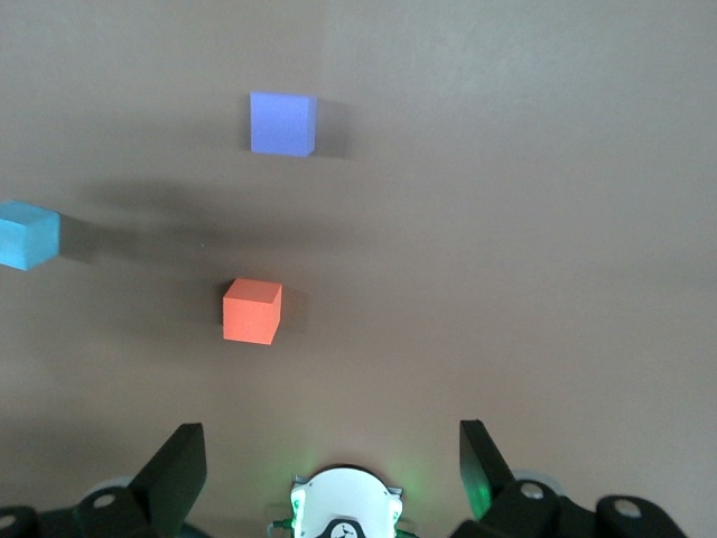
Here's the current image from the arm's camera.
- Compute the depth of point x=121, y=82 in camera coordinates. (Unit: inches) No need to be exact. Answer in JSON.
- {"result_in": 20}
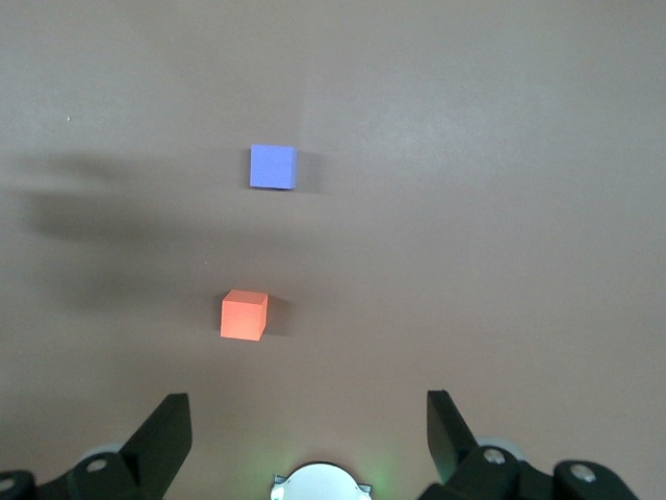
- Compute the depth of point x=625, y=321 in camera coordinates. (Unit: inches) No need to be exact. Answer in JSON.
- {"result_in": 26}
